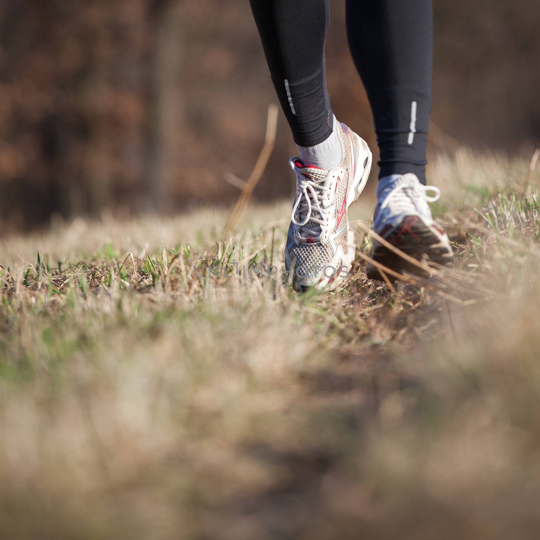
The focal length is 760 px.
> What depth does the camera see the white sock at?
1077 millimetres
